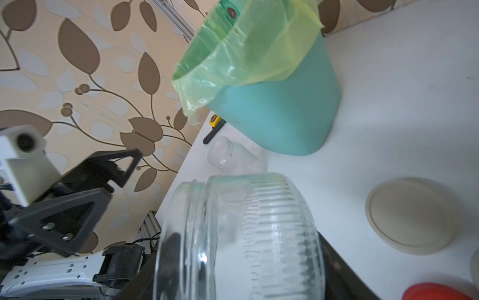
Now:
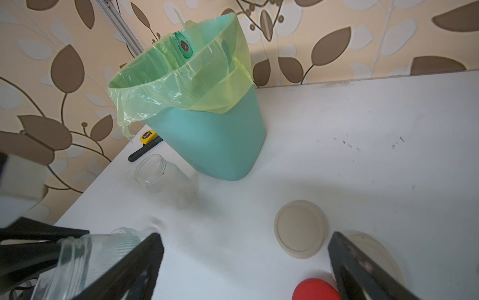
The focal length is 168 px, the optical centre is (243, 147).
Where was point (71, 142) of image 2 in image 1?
[163, 134]
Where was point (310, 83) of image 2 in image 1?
[408, 3]
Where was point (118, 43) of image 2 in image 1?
[177, 37]
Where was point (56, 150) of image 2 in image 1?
[155, 141]
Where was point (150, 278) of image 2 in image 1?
on the gripper
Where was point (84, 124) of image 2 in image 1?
[168, 118]
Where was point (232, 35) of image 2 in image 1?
out of view
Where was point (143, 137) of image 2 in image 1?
[211, 121]
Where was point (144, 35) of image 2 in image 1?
[196, 19]
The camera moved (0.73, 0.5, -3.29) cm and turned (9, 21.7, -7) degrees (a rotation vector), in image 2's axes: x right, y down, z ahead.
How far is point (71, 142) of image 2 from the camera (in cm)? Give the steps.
Same point in image 1: (163, 134)
Lens distortion: small
Without the rotation = (163, 134) rotated by (-9, -21.7, 7) degrees = (64, 143)
Shift in x = 64 − 71 = -7 px, too small to triangulate
Estimated depth ≈ 60.5 cm
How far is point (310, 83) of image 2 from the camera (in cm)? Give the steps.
Same point in image 1: (408, 3)
Lens distortion: small, but non-square pixels can throw off triangulation
Estimated depth ≈ 55.6 cm
